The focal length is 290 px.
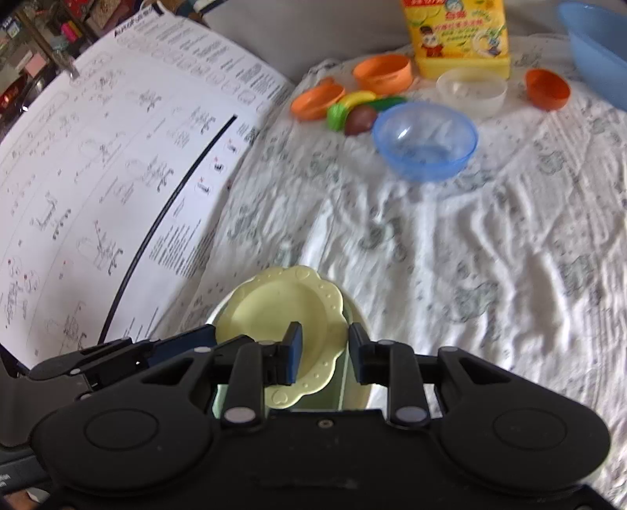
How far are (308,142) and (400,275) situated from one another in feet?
0.825

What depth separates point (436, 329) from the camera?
8.15 inches

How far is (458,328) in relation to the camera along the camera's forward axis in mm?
201

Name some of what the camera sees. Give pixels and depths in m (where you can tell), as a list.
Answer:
- pale yellow scalloped plate [282, 314]: 0.177 m
- cloth [470, 255]: 0.224 m
- clear blue bowl [425, 141]

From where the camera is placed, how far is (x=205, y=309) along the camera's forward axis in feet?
1.066

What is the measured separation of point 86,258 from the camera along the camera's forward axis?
1.086 feet

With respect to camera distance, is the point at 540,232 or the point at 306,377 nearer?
the point at 306,377

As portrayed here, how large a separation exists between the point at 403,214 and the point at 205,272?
258 mm

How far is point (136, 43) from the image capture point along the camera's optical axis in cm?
41.6

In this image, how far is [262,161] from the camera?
16.53 inches

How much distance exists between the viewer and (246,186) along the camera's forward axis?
15.89 inches

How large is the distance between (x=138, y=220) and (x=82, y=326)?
0.188 m

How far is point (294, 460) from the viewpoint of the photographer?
44 mm

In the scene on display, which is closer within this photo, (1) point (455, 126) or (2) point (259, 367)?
(2) point (259, 367)

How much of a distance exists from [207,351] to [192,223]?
1.238 feet

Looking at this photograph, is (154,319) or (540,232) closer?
(540,232)

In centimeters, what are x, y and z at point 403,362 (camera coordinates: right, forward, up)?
(2.4, 8.3, -3.1)

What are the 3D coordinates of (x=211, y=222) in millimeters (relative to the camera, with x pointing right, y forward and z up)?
(-178, 432, 58)
